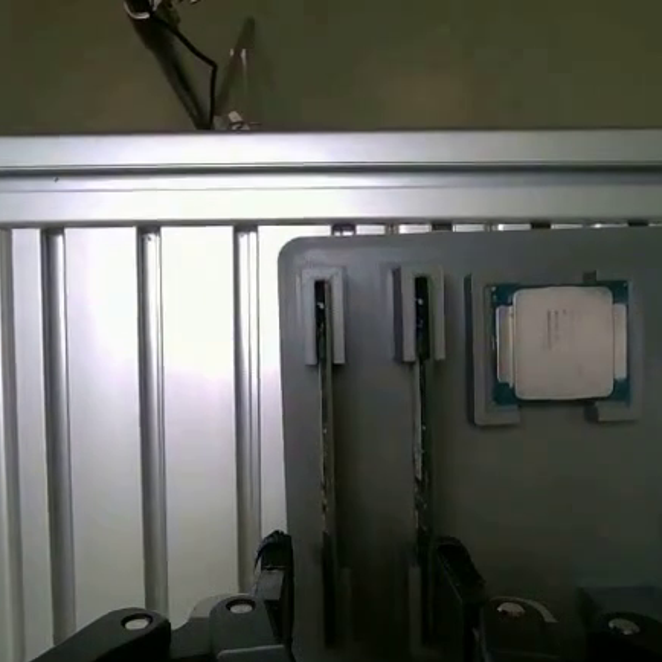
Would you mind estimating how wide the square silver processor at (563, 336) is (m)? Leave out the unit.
0.049
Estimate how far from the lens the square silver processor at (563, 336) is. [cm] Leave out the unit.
22.1
